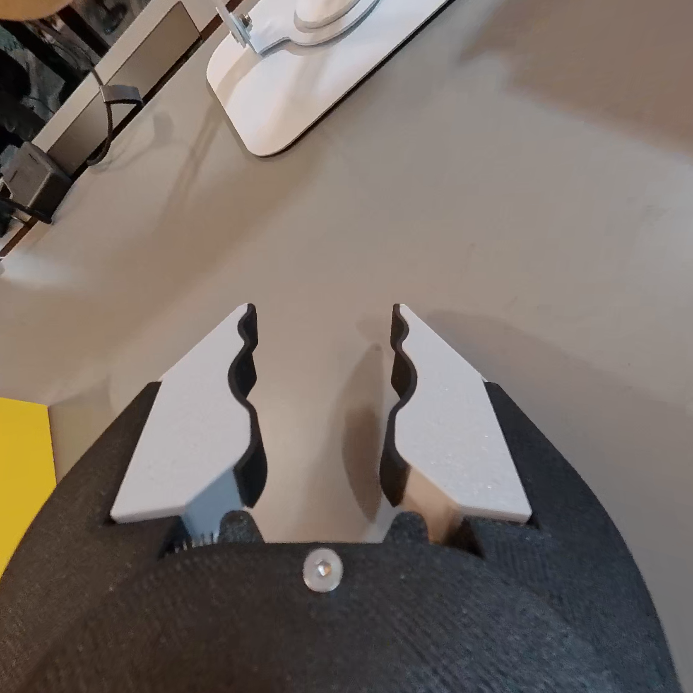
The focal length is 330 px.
Input: Is the spot at x=578, y=142 or is the spot at x=99, y=181 the farther one from the camera?
Output: spot at x=99, y=181
Input: Range to the spot at x=538, y=107, in inches? A rough figure will do. Just the number.
Output: 7
Input: What's the camera depth reading for the spot at x=526, y=307, in inches? A rough figure will do. Just the number.
Output: 6
Input: What's the distance between the spot at x=538, y=107 and the spot at x=362, y=453, in inches? A rough figure will do. Just the number.
Output: 7
